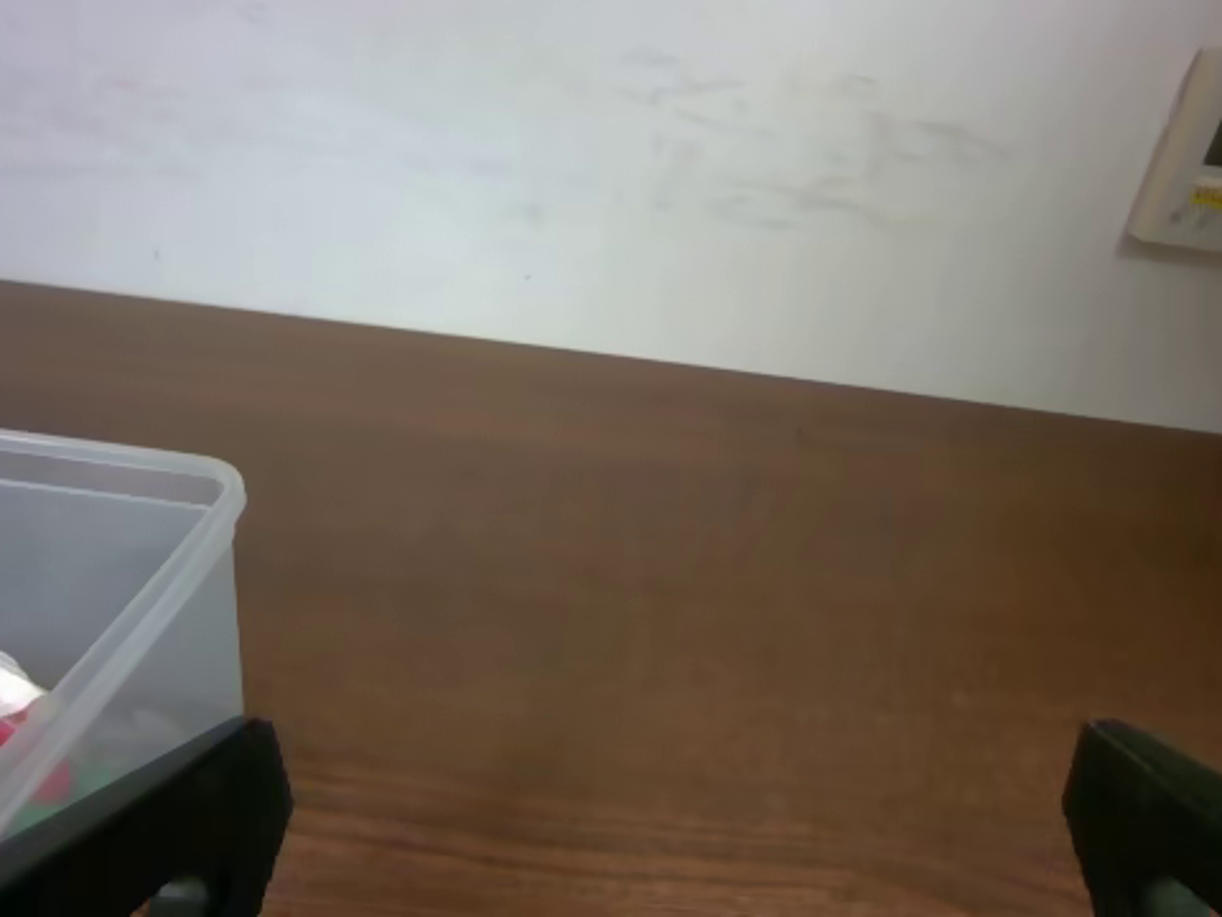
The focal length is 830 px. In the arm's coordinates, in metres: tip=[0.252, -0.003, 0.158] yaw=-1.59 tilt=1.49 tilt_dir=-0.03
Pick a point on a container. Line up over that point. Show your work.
Container: at (49, 543)
Spot straight below the gripper: below the picture
Gap right in the picture ≈ -0.193 m
Gap up in the picture ≈ 0.152 m
Picture right, in the arm's axes = (cos(yaw), sin(yaw)) = (cos(-1.59), sin(-1.59)) = (-0.019, -1.000)
Picture up, in the arm's axes = (-sin(yaw), cos(yaw)) = (1.000, -0.019)
Move = gap right × picture right + gap up × picture up = -0.193 × (-0.019, -1.000) + 0.152 × (1.000, -0.019) = (0.156, 0.190) m
New position = tip + move = (0.252, -0.003) + (0.156, 0.190) = (0.408, 0.187) m
Distance to move = √(0.156² + 0.190²) = 0.246 m
Lined up before moving (within 0.02 m)? 0.246 ≥ 0.02, so no
